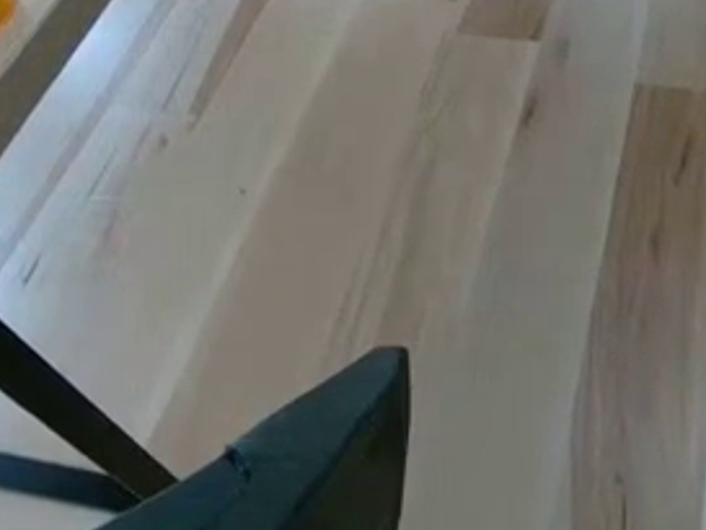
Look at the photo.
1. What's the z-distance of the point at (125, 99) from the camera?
39.4 cm
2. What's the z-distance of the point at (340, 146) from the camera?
35.3 cm
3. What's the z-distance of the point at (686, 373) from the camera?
26.7 cm
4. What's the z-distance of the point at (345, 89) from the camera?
37.1 cm
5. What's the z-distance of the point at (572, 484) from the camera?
25.6 cm
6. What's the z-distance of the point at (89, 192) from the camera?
36.7 cm
